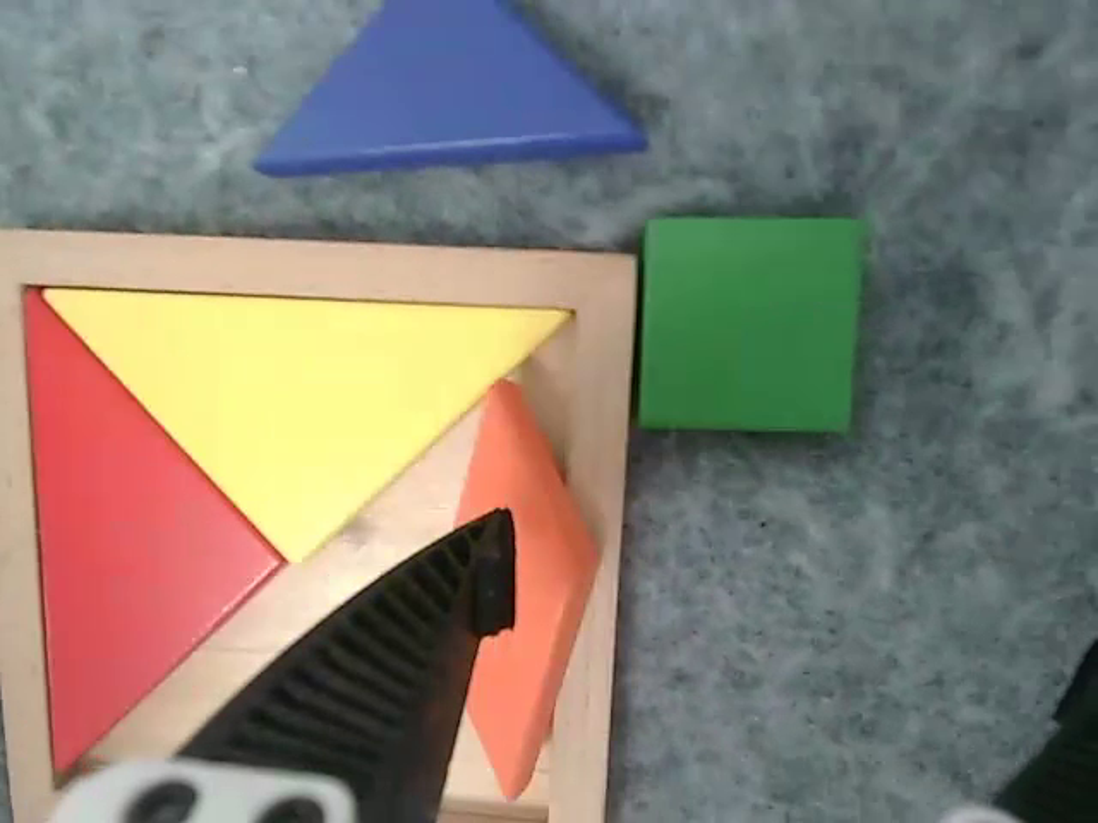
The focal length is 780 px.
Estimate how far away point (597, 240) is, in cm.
14.4
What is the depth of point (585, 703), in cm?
14.9
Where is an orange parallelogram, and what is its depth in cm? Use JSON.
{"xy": [541, 568], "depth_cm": 13.8}
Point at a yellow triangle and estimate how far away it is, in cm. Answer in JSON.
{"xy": [294, 395], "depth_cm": 14.7}
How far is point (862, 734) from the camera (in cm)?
14.9
